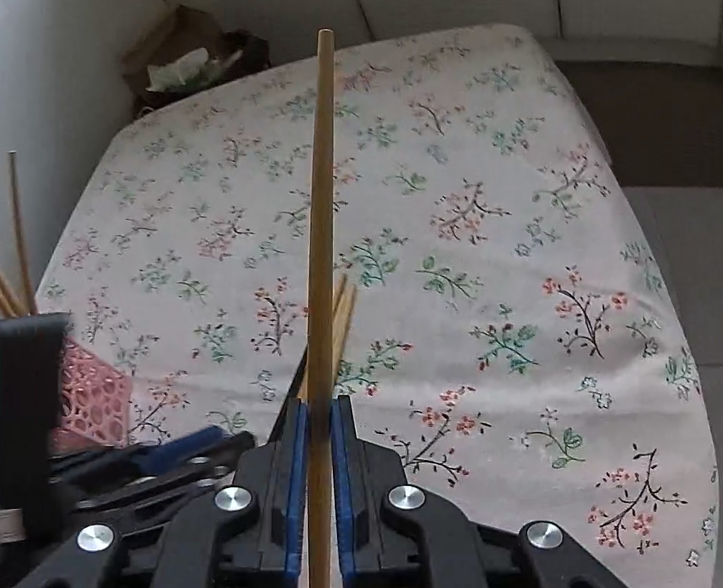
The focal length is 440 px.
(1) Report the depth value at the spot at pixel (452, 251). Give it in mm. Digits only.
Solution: 290
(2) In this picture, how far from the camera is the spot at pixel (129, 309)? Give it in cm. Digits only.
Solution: 35.9
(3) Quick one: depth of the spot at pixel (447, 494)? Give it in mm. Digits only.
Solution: 211
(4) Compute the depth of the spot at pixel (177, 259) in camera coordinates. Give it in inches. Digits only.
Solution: 14.6
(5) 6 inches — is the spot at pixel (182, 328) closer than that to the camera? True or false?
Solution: false
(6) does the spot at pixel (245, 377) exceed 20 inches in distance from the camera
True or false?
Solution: false
